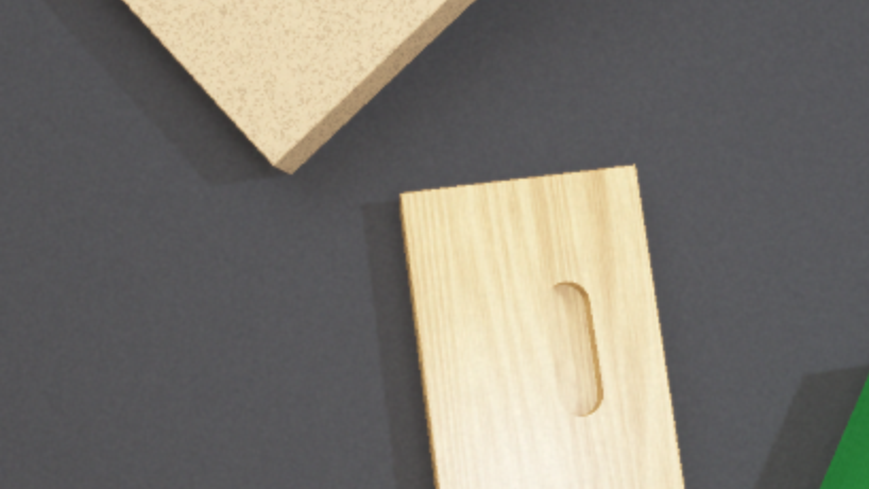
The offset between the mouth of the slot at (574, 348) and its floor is 10 millimetres.
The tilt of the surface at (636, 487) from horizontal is 0 deg.
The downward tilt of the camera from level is 80 deg.
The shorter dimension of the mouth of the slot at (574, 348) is 15 millimetres.
